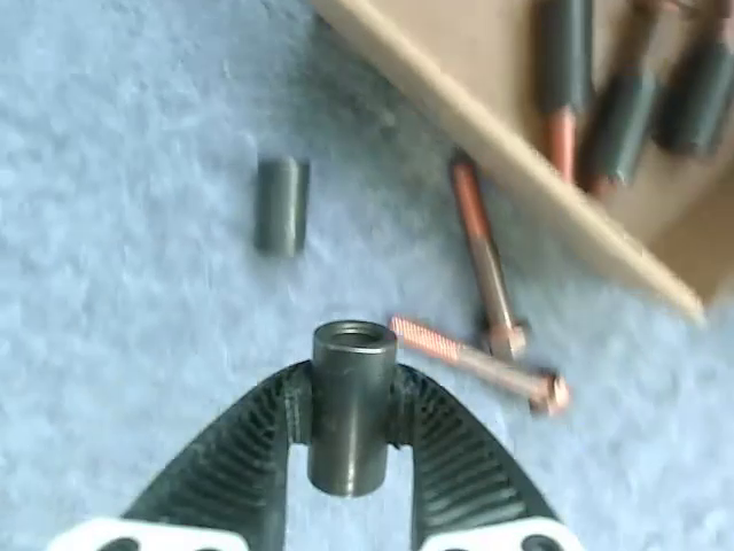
How far does the loose sleeve @ (281, 206) extend at its longest? I need it in centimetres. -> around 3.3 cm
What is the distance between the camera and the coppery threaded bolt? I need it in centimetres. -> around 18.9 cm
Let me know the depth of the loose sleeve @ (281, 206). I need it in centimetres. -> around 17.6 cm
Camera-wise, the cardboard box or the fuzzy grey worktop, which is closer? -> the cardboard box
Estimate the loose sleeve @ (281, 206)'s real width, not how big it looks in the image. I need it in centimetres. -> around 1.9 cm
